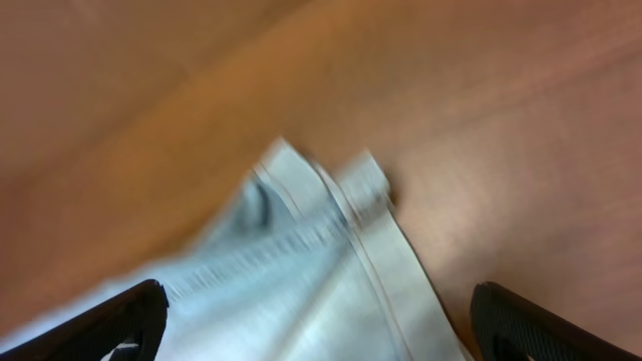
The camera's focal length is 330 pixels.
| point-to-point distance the surface at (407, 64)–the surface at (273, 332) | 9 in. |
| the surface at (319, 64) depth estimate | 11 in. |
| farther from lens, the surface at (563, 88) or the surface at (273, 332) | The surface at (273, 332). |
| 3D distance between the surface at (319, 64) and the surface at (410, 213) | 6 in. |
| the surface at (400, 45) → the surface at (563, 88) length | 4 in. |
| camera-to-surface at (407, 64) distance | 9 in. |
